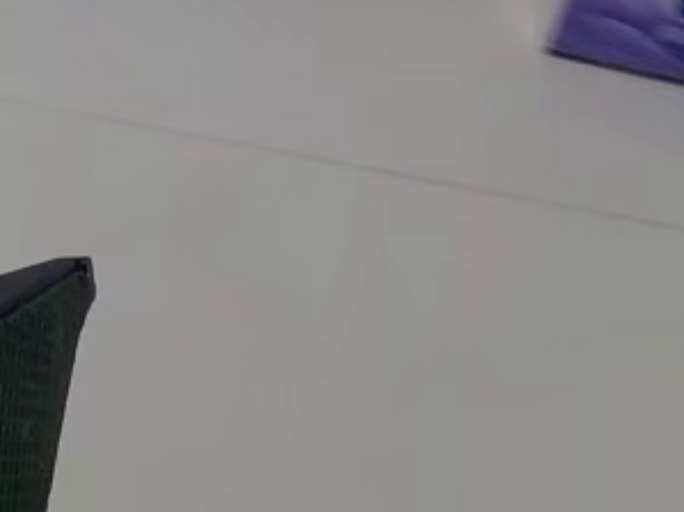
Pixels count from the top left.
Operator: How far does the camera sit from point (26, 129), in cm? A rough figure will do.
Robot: 28 cm
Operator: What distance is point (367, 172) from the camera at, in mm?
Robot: 309 mm
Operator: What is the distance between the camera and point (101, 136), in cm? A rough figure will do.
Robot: 29 cm
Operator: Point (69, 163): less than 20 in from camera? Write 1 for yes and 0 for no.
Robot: 1
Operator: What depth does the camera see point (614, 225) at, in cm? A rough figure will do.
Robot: 31 cm
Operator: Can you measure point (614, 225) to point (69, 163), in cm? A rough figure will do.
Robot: 18 cm
